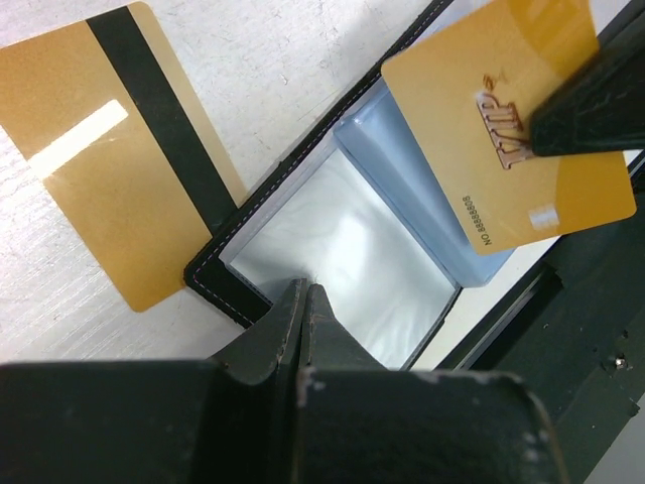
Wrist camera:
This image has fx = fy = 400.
(1) Suppose the camera were aimed squarely at the striped credit card near x=112, y=161. Which way, right or left, should it pan to center the embossed credit card near x=454, y=121?
Solution: right
(2) If a tape measure were stretched from the embossed credit card near x=454, y=121 to the striped credit card near x=112, y=161, which way would it unroll in the image, right or left?
Solution: left
(3) To slide the card holder near x=217, y=276 to the horizontal centre of the photo, which way should it move, left or right?
Solution: right
